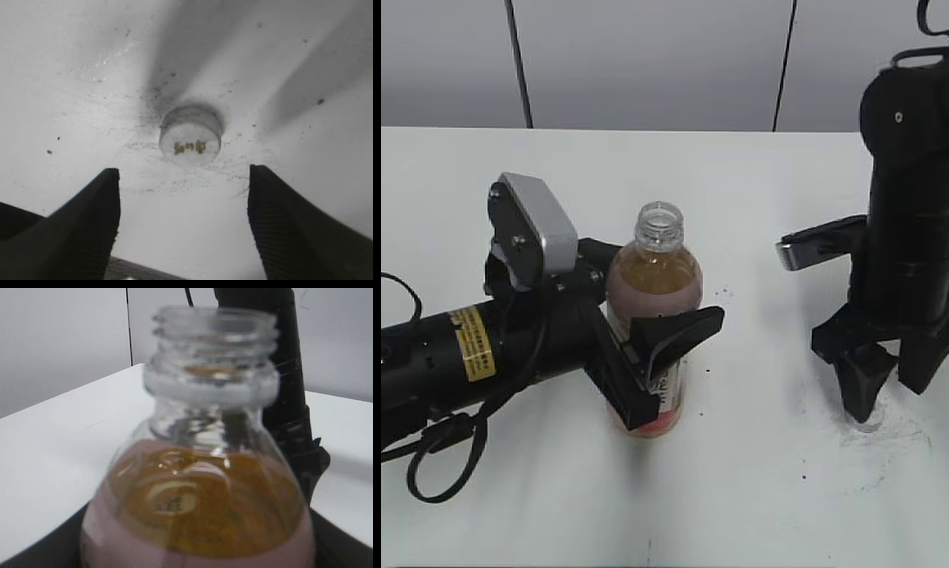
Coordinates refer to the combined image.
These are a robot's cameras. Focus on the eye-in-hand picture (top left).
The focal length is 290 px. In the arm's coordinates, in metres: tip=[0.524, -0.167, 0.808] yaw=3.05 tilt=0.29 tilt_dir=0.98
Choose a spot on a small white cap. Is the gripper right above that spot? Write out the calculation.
Small white cap: at (191, 135)
Where the gripper would land: (190, 157)
Error right in the picture: about 0.001 m
Error up in the picture: about 0.014 m
Picture right, in the arm's axes = (cos(yaw), sin(yaw)) = (cos(3.05), sin(3.05)) = (-0.996, 0.091)
Picture up, in the arm's axes = (-sin(yaw), cos(yaw)) = (-0.091, -0.996)
Move = error right * picture right + error up * picture up = 0.001 * (-0.996, 0.091) + 0.014 * (-0.091, -0.996) = (-0.002, -0.014) m
Goal = tip + move = (0.524, -0.167) + (-0.002, -0.014) = (0.522, -0.181) m
Length of the move = sqrt((-0.002)^2 + (-0.014)^2) = 0.014 m
Lined up (within 0.02 m)? 0.014 < 0.02, so yes
